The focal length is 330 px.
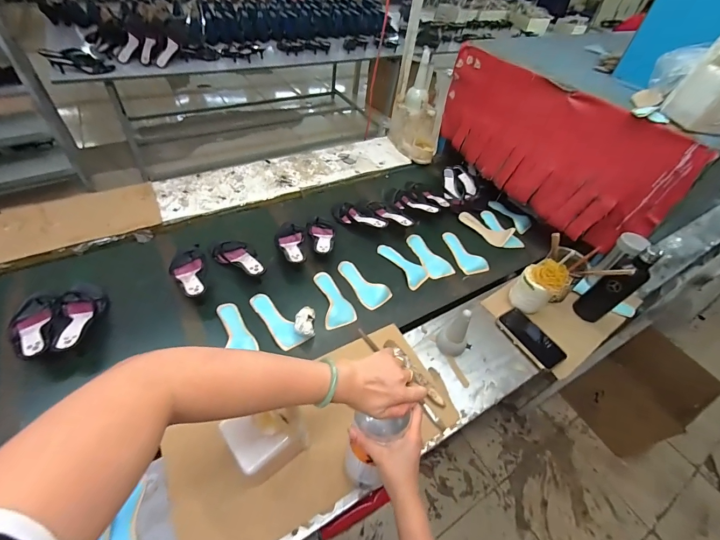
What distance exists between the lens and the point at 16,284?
78.5 cm

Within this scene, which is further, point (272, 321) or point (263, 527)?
point (272, 321)

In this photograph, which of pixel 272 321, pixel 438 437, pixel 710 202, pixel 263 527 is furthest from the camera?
pixel 710 202

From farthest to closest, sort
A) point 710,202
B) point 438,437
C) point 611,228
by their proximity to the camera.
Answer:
point 710,202
point 611,228
point 438,437

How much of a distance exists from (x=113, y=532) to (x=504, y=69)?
1444 mm

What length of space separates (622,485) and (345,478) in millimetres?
1413

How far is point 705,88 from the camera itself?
0.716 metres

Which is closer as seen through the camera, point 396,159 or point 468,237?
point 468,237

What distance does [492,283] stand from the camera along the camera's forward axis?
3.109 ft

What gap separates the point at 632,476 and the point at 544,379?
19.13 inches

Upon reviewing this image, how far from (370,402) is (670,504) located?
5.374 feet

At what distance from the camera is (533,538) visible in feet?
3.856

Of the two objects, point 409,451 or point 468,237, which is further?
point 468,237

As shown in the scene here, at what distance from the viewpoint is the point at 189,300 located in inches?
31.57

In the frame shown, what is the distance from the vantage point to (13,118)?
1.773 metres

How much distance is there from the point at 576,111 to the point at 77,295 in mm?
1352

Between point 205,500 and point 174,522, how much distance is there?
0.165ft

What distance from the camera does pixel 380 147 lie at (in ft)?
4.517

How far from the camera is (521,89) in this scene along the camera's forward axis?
3.345ft

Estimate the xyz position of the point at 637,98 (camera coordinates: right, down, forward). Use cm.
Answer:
(70.2, -43.3, 83.9)

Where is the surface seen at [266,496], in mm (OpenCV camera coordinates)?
(-155, 374, 546)

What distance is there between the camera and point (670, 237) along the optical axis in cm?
116.5

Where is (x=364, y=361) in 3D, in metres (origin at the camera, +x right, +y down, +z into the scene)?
(0.005, 0.124, 0.448)
